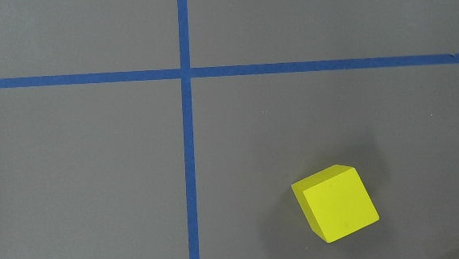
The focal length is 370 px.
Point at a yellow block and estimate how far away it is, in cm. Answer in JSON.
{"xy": [336, 204], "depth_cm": 31.6}
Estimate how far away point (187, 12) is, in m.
0.38
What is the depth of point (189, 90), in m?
0.38
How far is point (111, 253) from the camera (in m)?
0.37
